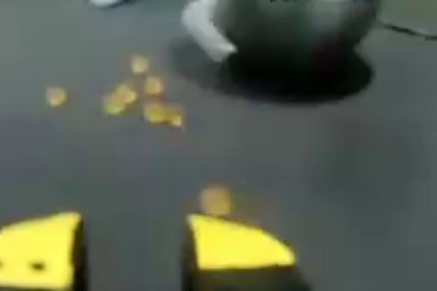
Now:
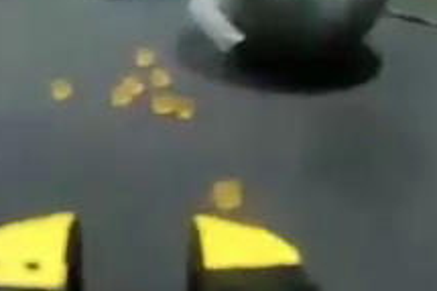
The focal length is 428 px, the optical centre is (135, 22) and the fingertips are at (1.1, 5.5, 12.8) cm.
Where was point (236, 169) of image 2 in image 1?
[227, 176]
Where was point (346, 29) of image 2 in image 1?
[337, 42]
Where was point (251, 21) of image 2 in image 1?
[243, 33]
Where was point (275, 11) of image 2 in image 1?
[267, 23]
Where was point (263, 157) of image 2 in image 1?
[256, 164]
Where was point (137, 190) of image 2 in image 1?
[128, 195]
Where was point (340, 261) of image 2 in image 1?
[327, 267]
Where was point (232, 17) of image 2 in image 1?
[224, 29]
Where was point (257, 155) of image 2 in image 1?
[250, 162]
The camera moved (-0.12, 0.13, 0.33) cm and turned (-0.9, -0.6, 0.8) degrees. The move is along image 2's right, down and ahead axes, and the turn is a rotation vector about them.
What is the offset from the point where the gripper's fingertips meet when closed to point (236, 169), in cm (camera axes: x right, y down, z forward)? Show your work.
Match in image 1: (227, 176)
Lens distortion: too large to triangulate
Depth ≈ 22.6 cm
Right of the camera ≈ 5.7 cm
Down from the camera ≈ 8.3 cm
From the fingertips = (right, down, depth) - fingertips = (5.7, 8.3, 22.6) - (1.1, 5.5, 12.8) = (4.6, 2.8, 9.8) cm
Between the fingers? no
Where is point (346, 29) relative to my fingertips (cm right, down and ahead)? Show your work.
Match in image 1: (337, 42)
Lens distortion: too large to triangulate
Depth ≈ 29.2 cm
Right of the camera ≈ 15.8 cm
Down from the camera ≈ 0.5 cm
From the fingertips = (right, down, depth) - fingertips = (15.8, 0.5, 29.2) - (1.1, 5.5, 12.8) = (14.7, -5.0, 16.4) cm
Between the fingers? no
